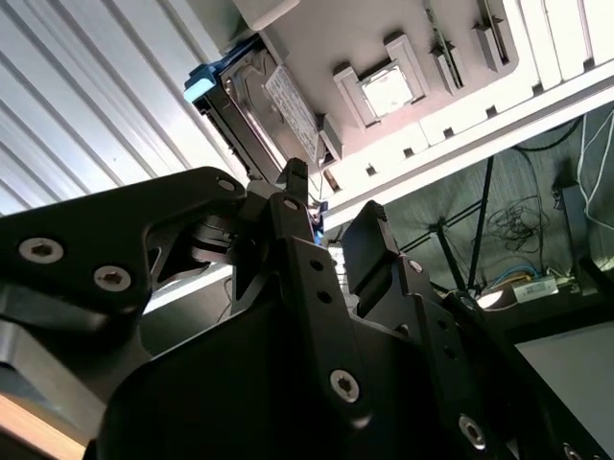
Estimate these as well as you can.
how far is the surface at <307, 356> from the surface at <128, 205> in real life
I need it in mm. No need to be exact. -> It comes to 51 mm.
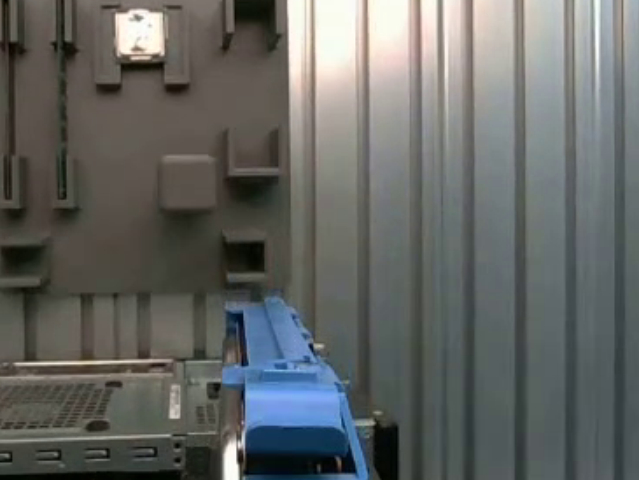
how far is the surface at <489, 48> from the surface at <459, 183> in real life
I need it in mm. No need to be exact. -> It comes to 104 mm.
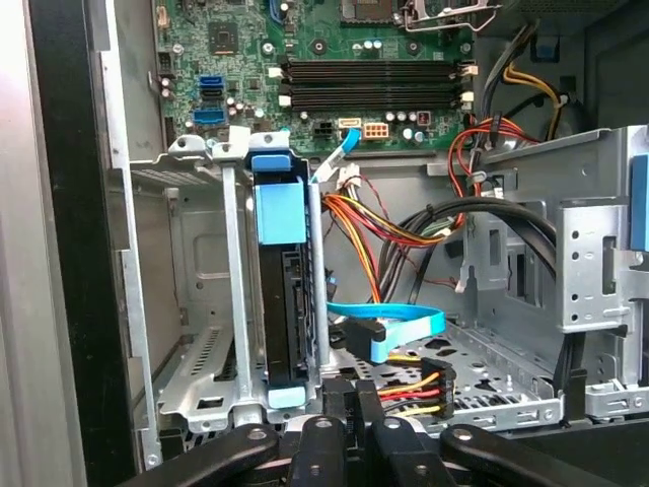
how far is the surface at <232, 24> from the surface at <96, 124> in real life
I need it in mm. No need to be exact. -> It comes to 195 mm.
